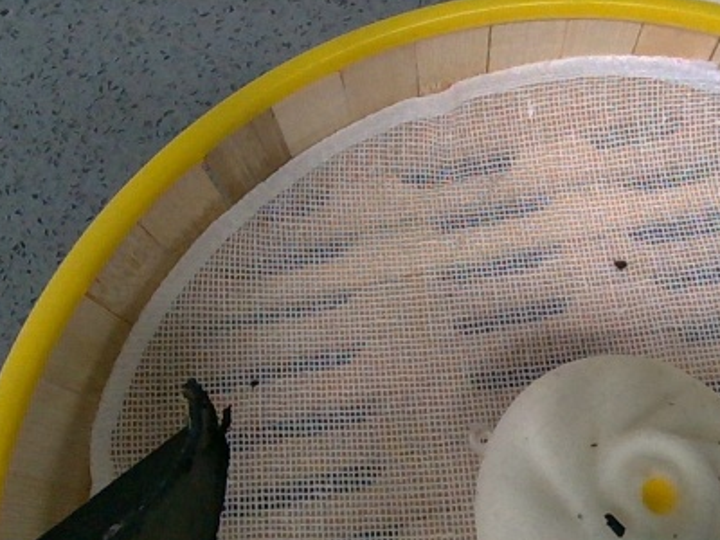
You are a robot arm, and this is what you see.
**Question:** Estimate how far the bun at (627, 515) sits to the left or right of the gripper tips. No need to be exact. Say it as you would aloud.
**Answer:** Right nineteen millimetres.

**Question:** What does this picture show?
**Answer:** A round steamer-like basket with a yellow rim and a mesh cloth lining holds a pale bun-like item with a yellow spot, with a dark gripper tip at the lower left.

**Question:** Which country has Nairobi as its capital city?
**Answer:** Kenya

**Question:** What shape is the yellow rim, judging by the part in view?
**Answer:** It is curved, like part of a circle.

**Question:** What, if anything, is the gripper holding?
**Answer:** The gripper doesn't appear to be holding anything.

